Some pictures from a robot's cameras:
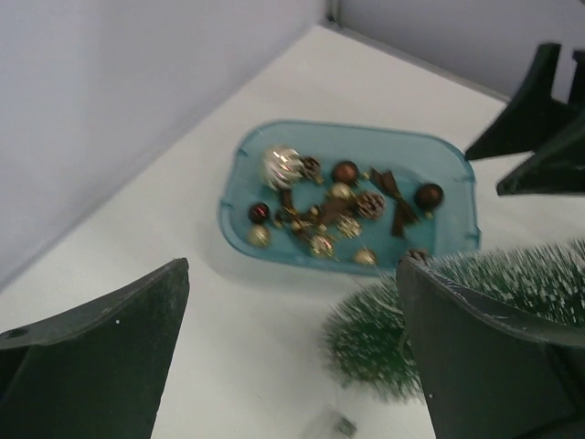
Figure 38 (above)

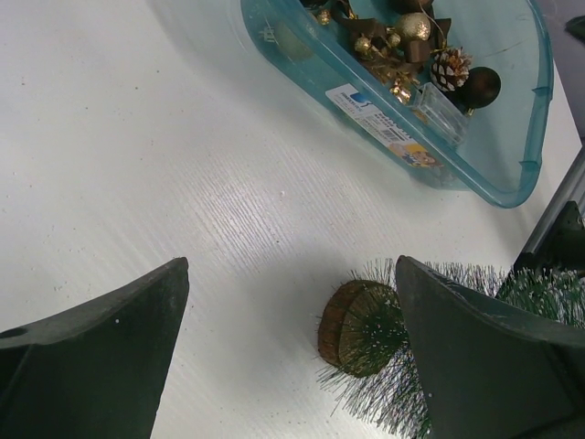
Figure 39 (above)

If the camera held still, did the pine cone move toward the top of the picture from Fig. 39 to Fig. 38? no
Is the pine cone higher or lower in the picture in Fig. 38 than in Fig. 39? lower
